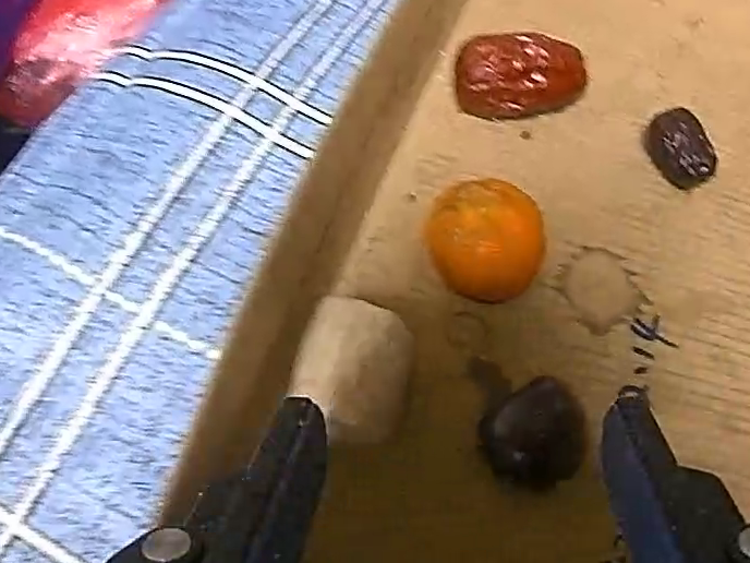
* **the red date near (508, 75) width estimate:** 3 centimetres
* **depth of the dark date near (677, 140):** 20 centimetres
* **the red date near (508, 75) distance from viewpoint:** 21 centimetres
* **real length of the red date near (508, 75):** 4 centimetres
